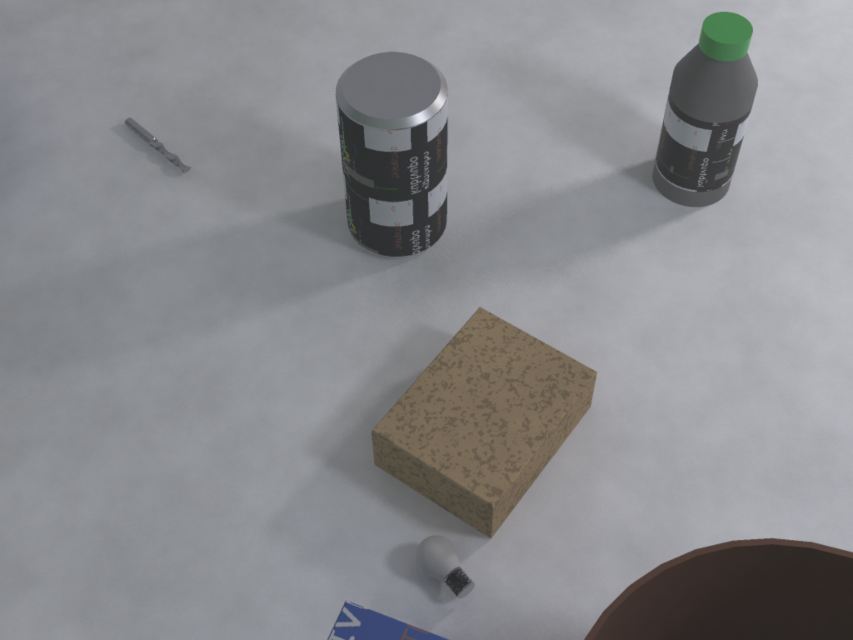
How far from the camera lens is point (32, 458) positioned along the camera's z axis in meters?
0.684

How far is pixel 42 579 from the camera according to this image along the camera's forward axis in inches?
25.15

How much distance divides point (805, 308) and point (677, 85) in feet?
0.529

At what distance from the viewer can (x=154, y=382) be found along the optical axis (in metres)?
0.715

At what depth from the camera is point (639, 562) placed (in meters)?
0.642

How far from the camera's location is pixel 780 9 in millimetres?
919

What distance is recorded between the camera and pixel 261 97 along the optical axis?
2.837 ft

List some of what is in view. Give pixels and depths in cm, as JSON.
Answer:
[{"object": "bottle", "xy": [706, 113], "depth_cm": 73.0}]

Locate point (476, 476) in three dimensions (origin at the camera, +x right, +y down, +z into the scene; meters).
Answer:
(0.026, 0.083, 0.631)

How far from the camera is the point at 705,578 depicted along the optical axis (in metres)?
0.541

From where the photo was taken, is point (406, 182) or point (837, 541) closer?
point (837, 541)

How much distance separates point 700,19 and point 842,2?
0.376 ft

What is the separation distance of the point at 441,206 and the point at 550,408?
0.545ft

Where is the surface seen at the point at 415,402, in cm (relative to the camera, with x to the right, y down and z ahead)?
(-0.6, 4.6, 66.0)

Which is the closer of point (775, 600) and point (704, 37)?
point (775, 600)

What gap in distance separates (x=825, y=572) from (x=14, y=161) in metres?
0.597

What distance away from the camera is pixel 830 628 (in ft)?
1.859

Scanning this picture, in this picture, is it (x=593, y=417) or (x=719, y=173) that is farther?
(x=719, y=173)
